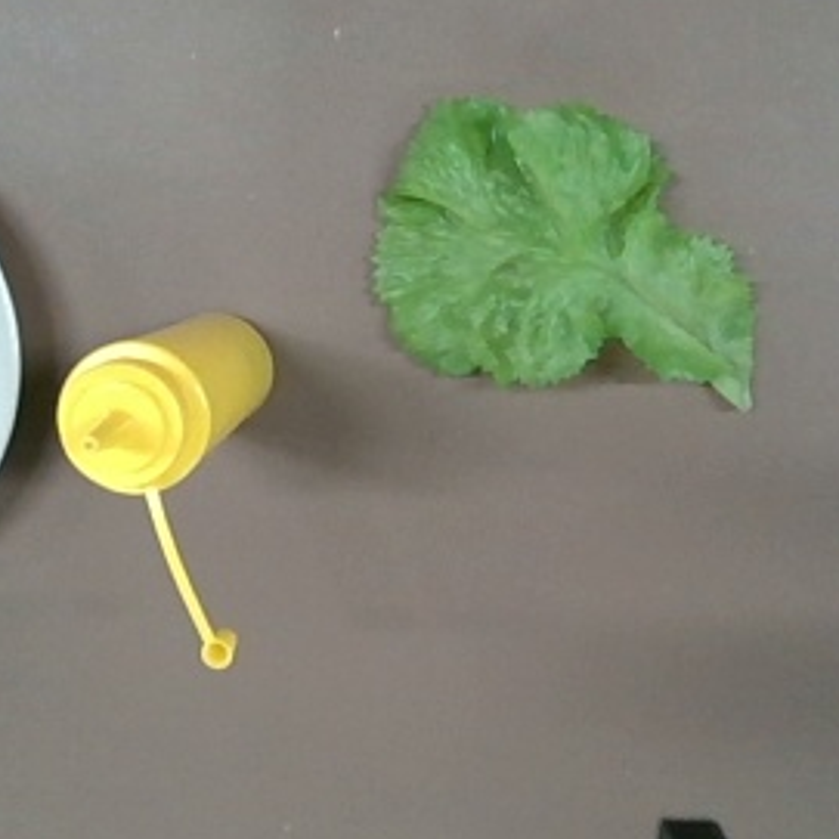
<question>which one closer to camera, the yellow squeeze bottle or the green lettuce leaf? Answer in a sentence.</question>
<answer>It looks like the yellow squeeze bottle is nearer.</answer>
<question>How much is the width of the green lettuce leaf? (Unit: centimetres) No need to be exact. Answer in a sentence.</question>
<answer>That'd be about 14 centimetres.</answer>
